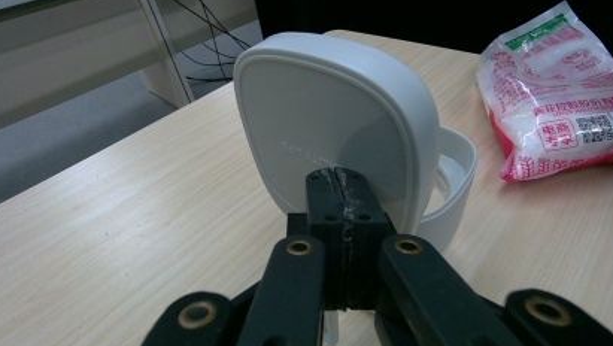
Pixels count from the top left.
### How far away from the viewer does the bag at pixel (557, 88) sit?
Estimated at 27.1 centimetres.

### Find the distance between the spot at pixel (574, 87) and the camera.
I'd estimate 27.1 centimetres.

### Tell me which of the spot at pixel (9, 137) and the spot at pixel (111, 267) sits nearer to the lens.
It's the spot at pixel (111, 267).

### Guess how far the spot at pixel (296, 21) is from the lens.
Looks like 133.3 centimetres.

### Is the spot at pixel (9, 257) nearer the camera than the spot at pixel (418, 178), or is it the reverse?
That would be the spot at pixel (418, 178).

